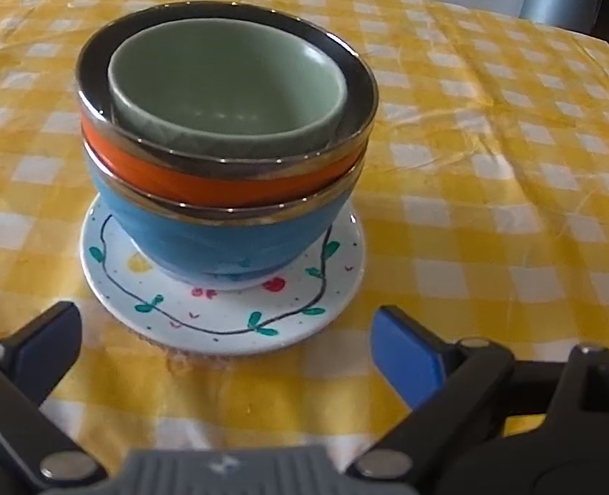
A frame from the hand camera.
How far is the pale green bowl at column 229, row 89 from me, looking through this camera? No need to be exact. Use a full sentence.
From where the picture was taken, the pale green bowl at column 229, row 89 is about 23 centimeters away.
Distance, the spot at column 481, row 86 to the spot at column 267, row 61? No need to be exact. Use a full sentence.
The 3D distance between the spot at column 481, row 86 and the spot at column 267, row 61 comes to 27 centimeters.
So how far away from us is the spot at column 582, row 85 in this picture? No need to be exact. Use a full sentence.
From the lens, the spot at column 582, row 85 is about 47 centimeters away.
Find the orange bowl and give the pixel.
column 215, row 187
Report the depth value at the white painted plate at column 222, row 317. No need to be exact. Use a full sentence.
The white painted plate at column 222, row 317 appears at a camera distance of 23 centimeters.
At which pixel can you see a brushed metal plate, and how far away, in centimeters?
I'd need a view that shows the brushed metal plate, and this one doesn't.
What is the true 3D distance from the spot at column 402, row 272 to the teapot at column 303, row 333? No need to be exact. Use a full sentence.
This photo doesn't show any teapot.
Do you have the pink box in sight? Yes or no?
no
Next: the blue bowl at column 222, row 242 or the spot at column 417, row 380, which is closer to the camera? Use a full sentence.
Weighing the blue bowl at column 222, row 242 against the spot at column 417, row 380 for camera distance, the nearer is the spot at column 417, row 380.
